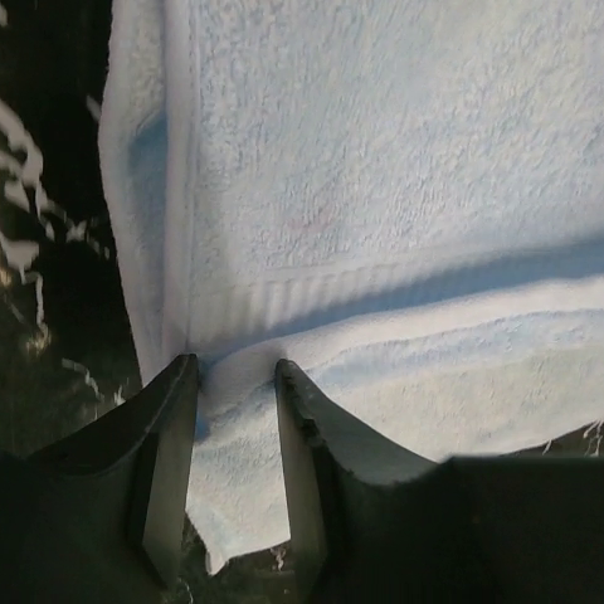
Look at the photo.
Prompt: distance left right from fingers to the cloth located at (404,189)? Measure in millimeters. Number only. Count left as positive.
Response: -50

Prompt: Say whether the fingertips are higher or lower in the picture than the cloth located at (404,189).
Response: lower

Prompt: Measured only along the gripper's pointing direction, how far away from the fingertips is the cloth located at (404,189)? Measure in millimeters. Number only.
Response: 39

